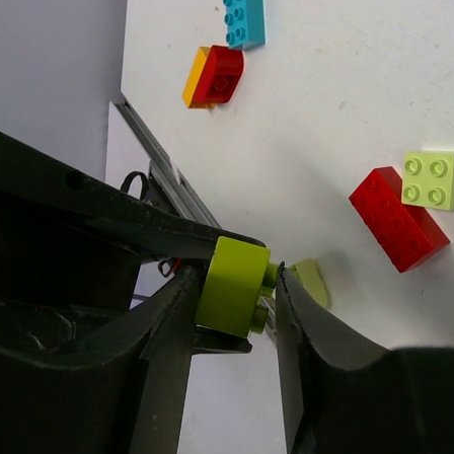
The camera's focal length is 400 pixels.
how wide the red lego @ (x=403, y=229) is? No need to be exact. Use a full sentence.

The width of the red lego @ (x=403, y=229) is 0.03 m.

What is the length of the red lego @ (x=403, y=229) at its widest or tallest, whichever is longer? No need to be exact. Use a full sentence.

A ruler laid along the red lego @ (x=403, y=229) would read about 0.06 m.

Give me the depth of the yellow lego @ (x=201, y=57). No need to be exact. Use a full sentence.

The camera is separated from the yellow lego @ (x=201, y=57) by 0.38 m.

